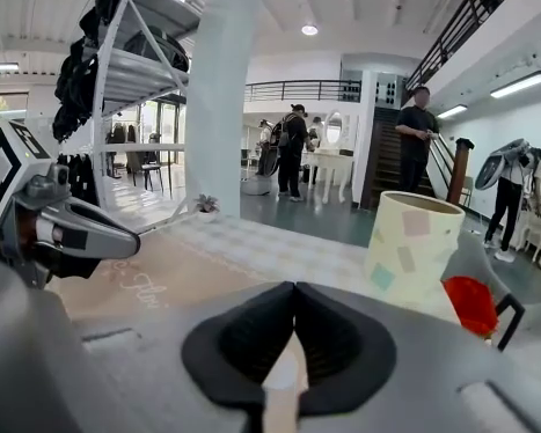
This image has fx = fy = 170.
Which one is more in the foreground, the point at (181, 87) or the point at (343, 219)?
The point at (181, 87).
The point at (216, 208) — depth in feet?
About 2.0 feet.
How far apart, point to point, are the container at pixel (416, 248) and the point at (276, 203) in feet?
About 7.9 feet.
As seen in the photo, which lies farther from the camera: the point at (220, 161) or the container at pixel (416, 248)?
The point at (220, 161).
How far back from the point at (365, 151) is the point at (143, 115) along the optical axis in feet?
About 5.7 feet.
distance from camera to the point at (276, 203) in feet?
About 8.6 feet.
Please give distance of the point at (143, 115) from the point at (220, 161). Use feet.
About 16.6 feet.
